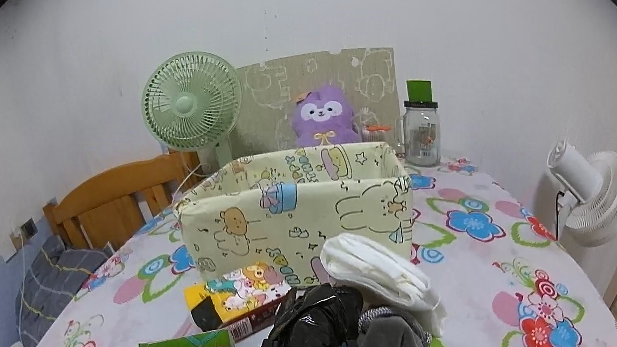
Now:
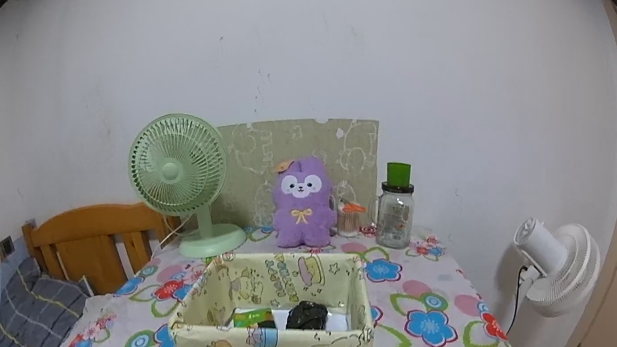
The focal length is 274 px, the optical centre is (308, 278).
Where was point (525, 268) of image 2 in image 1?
[562, 194]
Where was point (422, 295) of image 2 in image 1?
[460, 199]
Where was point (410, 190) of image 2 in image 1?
[433, 106]
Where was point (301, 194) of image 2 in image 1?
[322, 118]
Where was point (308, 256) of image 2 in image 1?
[331, 147]
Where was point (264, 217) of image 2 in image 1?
hidden
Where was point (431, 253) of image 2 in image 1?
[464, 170]
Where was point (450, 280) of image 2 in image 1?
[487, 189]
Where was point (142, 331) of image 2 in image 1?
[158, 257]
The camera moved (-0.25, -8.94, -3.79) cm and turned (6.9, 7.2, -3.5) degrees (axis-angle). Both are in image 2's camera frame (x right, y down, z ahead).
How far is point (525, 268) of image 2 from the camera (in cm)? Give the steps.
Match in image 1: (562, 194)
Lens distortion: too large to triangulate
Depth: about 57.7 cm
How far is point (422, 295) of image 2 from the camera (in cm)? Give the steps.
Match in image 1: (460, 199)
Lens distortion: too large to triangulate
Depth: about 43.4 cm
